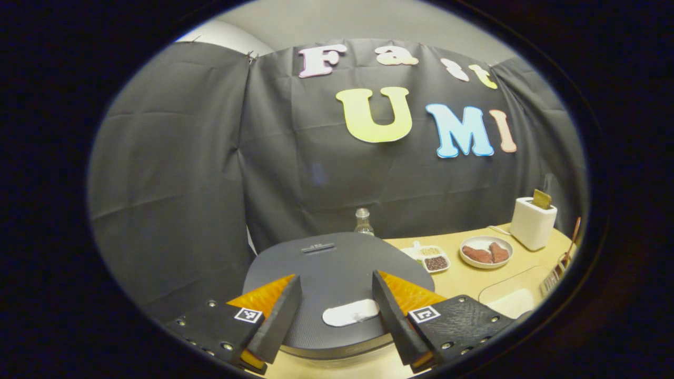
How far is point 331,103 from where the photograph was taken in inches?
27.06

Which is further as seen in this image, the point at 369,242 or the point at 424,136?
the point at 424,136

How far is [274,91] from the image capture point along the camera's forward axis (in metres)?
0.752

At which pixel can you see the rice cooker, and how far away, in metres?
(337, 274), 0.188 metres

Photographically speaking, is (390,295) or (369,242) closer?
(390,295)

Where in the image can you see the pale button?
[350, 312]

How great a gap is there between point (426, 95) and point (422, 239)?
2.472 feet

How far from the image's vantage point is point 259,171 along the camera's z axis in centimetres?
77.3

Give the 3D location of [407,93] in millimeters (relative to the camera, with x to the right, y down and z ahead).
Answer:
(331, -514, 612)

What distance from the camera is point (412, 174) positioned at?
2.165ft

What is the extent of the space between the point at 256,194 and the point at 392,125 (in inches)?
29.36

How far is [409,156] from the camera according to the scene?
650 mm

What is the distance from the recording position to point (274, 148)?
747mm

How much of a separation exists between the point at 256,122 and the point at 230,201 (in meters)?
0.487

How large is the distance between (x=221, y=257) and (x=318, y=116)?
2.836ft

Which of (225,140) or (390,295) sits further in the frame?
(225,140)

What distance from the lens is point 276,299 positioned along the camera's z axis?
0.325 feet

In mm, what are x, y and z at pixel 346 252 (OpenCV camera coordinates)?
(14, 108, 243)

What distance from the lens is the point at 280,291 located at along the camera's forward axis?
116 millimetres
